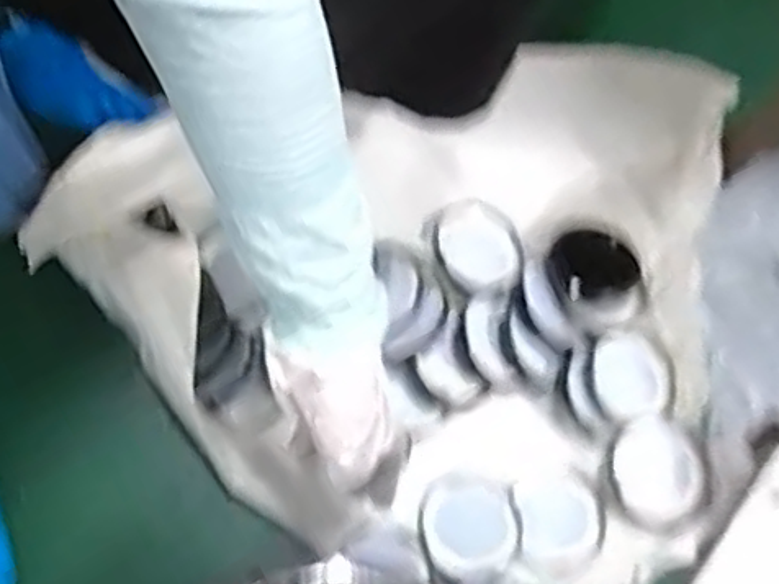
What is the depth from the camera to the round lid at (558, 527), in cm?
64.6
